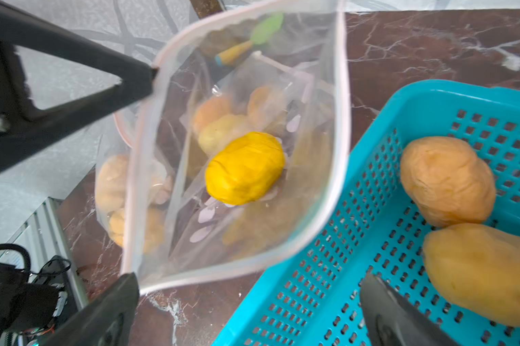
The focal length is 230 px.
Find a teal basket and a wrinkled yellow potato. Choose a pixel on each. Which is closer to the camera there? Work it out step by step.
Teal basket: at (299, 313), depth ≈ 22.1 cm
Wrinkled yellow potato: at (496, 274), depth ≈ 16.8 cm
Depths: 16.8 < 22.1
Answer: wrinkled yellow potato
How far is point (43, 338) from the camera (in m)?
0.374
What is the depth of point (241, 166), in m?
0.218
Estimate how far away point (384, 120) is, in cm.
21.7
